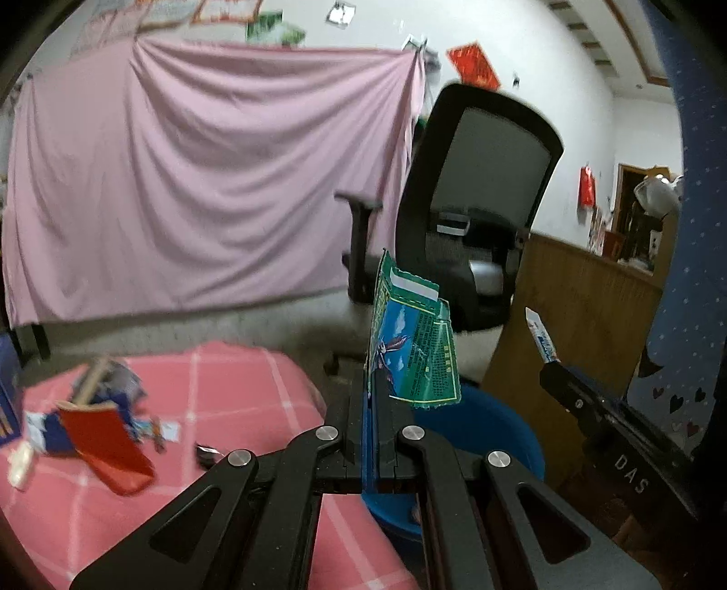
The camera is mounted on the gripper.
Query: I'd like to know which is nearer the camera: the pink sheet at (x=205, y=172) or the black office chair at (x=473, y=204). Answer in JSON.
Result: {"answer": "black office chair"}
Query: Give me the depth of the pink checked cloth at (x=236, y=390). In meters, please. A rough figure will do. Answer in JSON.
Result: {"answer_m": 0.28}
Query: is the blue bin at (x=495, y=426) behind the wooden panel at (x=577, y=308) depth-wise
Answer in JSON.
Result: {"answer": false}
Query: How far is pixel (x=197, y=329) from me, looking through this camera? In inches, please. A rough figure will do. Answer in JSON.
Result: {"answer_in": 41}
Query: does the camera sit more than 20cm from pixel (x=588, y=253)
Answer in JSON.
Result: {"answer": true}
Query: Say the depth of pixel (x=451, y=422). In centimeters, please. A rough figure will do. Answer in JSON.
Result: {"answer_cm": 40}
